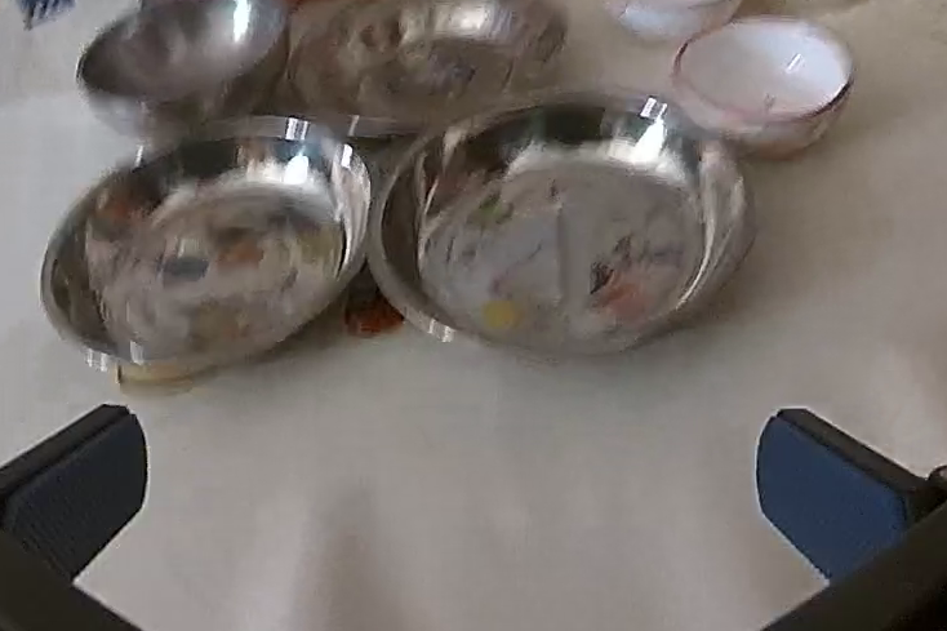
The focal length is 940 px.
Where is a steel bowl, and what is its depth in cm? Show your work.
Position in the image: (207, 253)
Edges: (47, 310), (373, 190)
Size in the image = √((373 - 47)² + (310 - 190)²) = 347 px
True size ≈ 16.5 cm
Distance = focal length × true size / size in the image = 940 × 16.5 / 347 = 44.7 cm
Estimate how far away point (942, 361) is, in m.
0.330
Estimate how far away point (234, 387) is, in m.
0.398
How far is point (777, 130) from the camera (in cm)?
42.1
